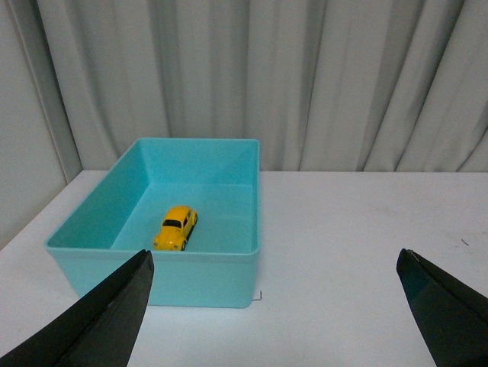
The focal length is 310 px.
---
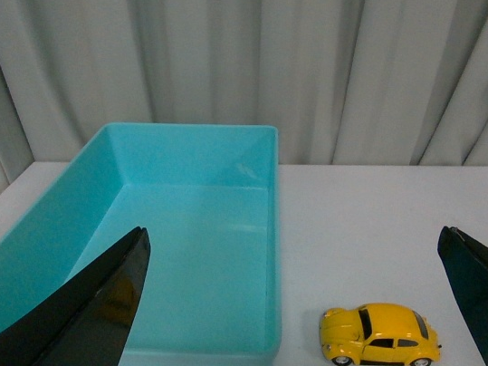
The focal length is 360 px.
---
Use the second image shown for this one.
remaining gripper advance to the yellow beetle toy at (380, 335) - 0.109 meters
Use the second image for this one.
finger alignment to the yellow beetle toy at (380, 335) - right by 0.096 meters, then down by 0.217 meters
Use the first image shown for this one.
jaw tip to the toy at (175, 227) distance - 0.363 meters
